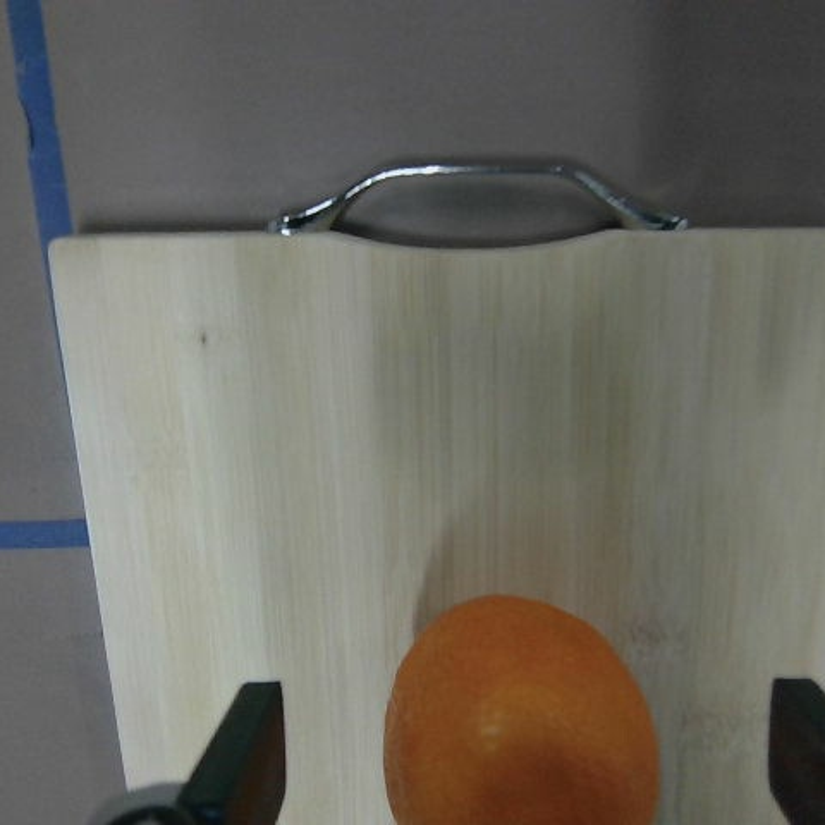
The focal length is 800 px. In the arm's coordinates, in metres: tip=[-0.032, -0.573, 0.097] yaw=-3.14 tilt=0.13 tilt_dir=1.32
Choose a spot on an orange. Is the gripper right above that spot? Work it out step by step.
Orange: pixel (519, 722)
Where the gripper would land: (509, 537)
Error right in the picture ~ 0.001 m
Error up in the picture ~ -0.022 m
Picture right, in the arm's axes = (cos(yaw), sin(yaw)) = (cos(-3.14), sin(-3.14)) = (-1.000, -0.002)
Picture up, in the arm's axes = (-sin(yaw), cos(yaw)) = (0.002, -1.000)
Move = error right * picture right + error up * picture up = 0.001 * (-1.000, -0.002) + (-0.022) * (0.002, -1.000) = (-0.001, 0.022) m
New position = tip + move = (-0.032, -0.573) + (-0.001, 0.022) = (-0.033, -0.551) m
Distance to move = sqrt((-0.001)**2 + 0.022**2) = 0.022 m
Lined up (within 0.02 m)? 0.022 >= 0.02, so no
